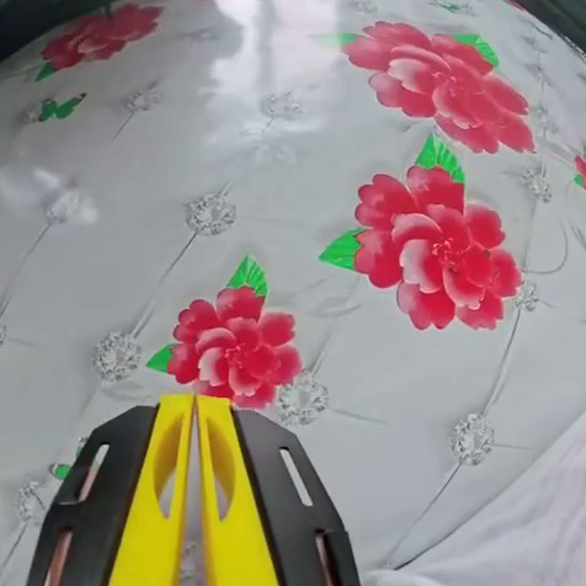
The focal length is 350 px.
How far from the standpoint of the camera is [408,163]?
0.904ft

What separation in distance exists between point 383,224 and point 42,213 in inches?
10.18

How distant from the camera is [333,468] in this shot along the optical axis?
0.19 metres

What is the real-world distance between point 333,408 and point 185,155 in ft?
0.69

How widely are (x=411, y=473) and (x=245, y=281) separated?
0.530 ft

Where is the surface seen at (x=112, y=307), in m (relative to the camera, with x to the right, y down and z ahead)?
(-0.119, 0.005, 0.212)

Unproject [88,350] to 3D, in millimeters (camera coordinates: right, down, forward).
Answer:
(-134, 32, 201)

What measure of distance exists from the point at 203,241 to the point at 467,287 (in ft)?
0.61

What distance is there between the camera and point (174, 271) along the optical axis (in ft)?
0.74

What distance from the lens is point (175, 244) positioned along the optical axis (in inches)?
9.13

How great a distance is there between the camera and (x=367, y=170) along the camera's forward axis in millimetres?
268

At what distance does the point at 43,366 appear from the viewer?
0.19 m

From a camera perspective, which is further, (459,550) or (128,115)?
(128,115)

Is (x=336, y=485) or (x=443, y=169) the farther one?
(x=443, y=169)

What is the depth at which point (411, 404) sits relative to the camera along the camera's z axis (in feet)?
0.69

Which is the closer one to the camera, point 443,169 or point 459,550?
point 459,550

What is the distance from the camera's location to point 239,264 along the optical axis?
0.23 m

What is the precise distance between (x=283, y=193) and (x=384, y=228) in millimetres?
74

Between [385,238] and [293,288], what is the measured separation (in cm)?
7.7

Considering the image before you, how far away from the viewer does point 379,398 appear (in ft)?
0.69

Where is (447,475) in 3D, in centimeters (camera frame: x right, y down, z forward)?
(10.7, 10.8, 19.8)
